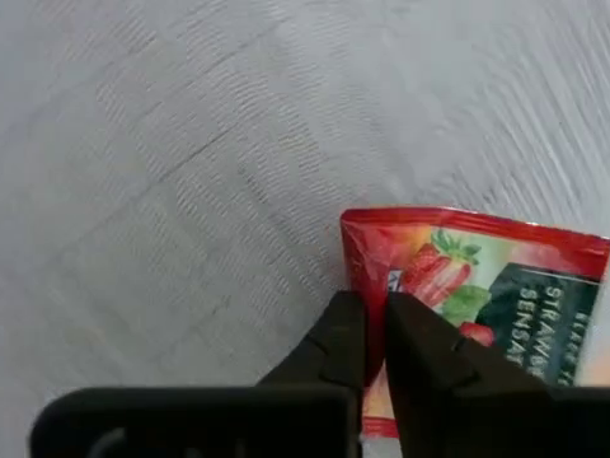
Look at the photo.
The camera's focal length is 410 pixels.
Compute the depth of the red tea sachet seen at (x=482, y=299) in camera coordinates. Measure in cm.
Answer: Approx. 9.7cm.
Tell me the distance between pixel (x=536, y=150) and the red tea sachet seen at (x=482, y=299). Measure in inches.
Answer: Approx. 1.7in.
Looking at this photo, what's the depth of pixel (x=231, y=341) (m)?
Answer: Approx. 0.093m.
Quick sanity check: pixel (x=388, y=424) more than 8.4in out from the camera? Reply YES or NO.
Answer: NO.
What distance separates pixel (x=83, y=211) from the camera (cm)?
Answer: Approx. 8.5cm.
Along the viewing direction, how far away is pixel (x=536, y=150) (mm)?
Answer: Approx. 106mm.
